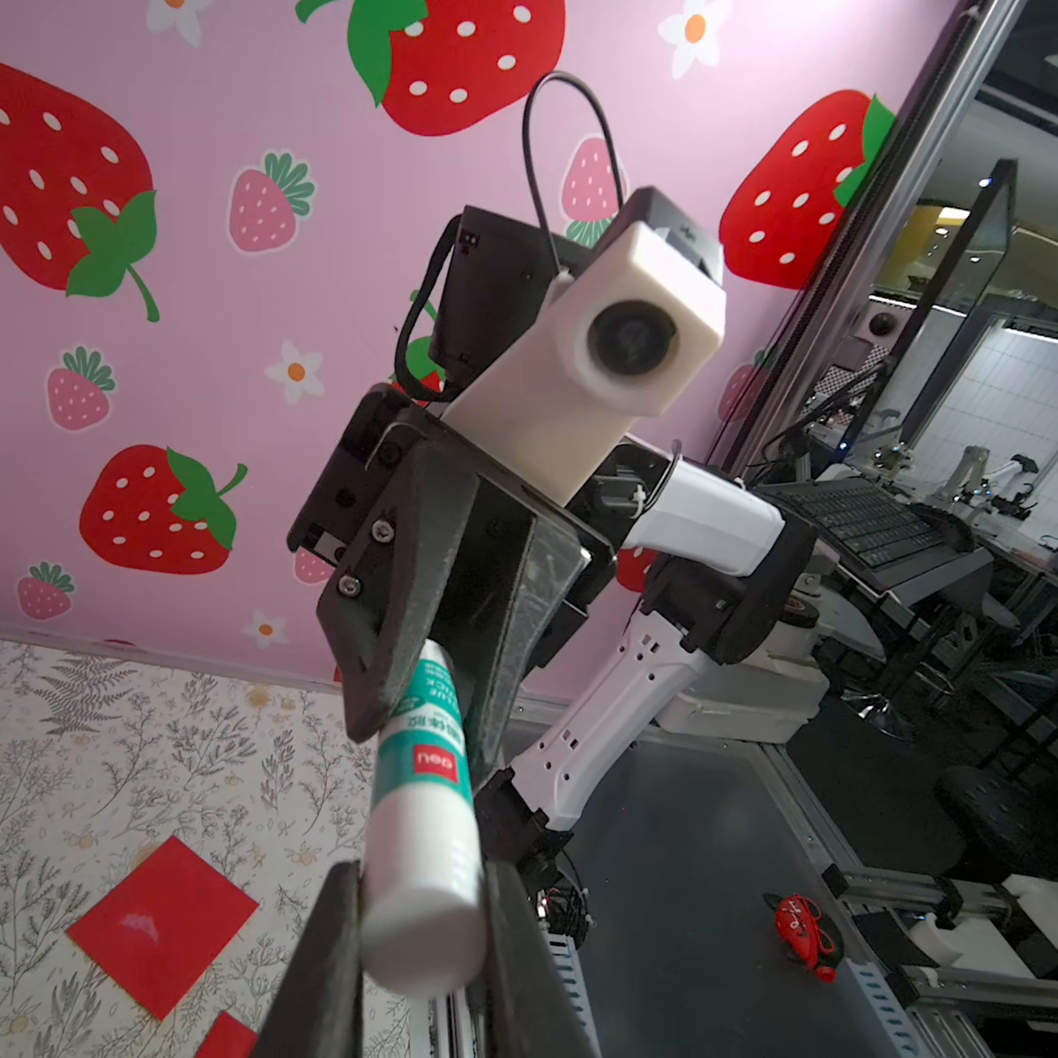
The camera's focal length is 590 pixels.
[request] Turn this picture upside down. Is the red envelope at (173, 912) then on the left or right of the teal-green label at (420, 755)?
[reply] right
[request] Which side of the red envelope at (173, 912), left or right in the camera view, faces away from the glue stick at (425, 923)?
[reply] left
